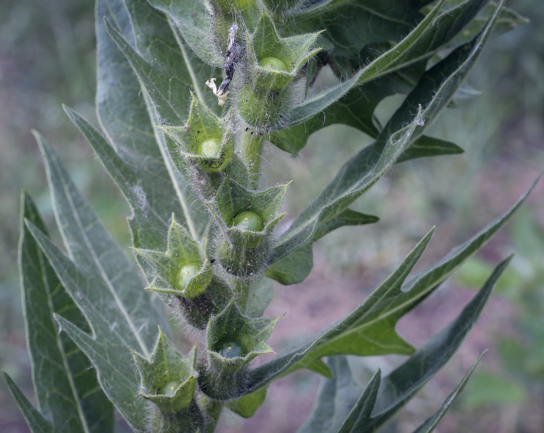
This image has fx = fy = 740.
camera-to-spiny calyx at <271, 73> distance - 0.191 meters
the green seed capsule at <248, 221> camera depth - 0.194 meters
d(the lobed leaf at <382, 308>, the spiny calyx at <271, 73>) - 0.084 meters
measured distance the surface at <48, 332> to the green stem at <251, 154> - 0.100 meters
the green stem at <251, 154> depth (from camera) - 0.215 meters
the lobed leaf at <382, 308> depth estimate - 0.231 meters
